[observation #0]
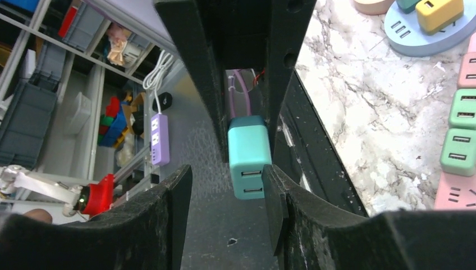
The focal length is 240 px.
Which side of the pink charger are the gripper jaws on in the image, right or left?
left
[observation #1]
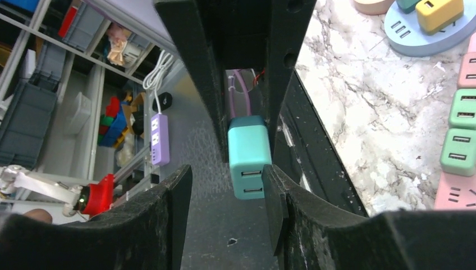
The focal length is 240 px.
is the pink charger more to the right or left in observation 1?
right
